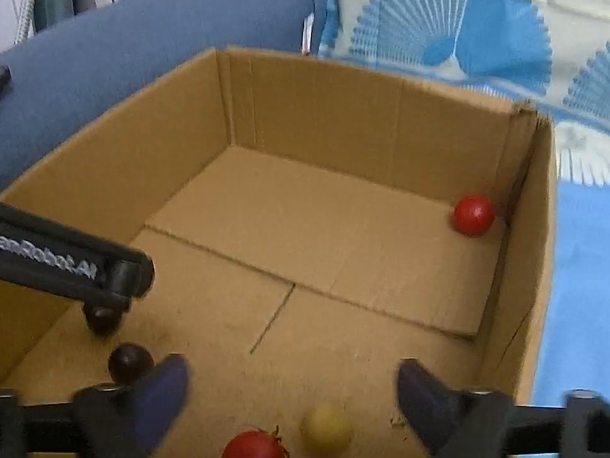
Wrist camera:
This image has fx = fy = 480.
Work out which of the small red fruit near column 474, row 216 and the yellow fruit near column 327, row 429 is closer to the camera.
yellow fruit

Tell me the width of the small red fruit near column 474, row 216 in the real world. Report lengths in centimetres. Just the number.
3.3

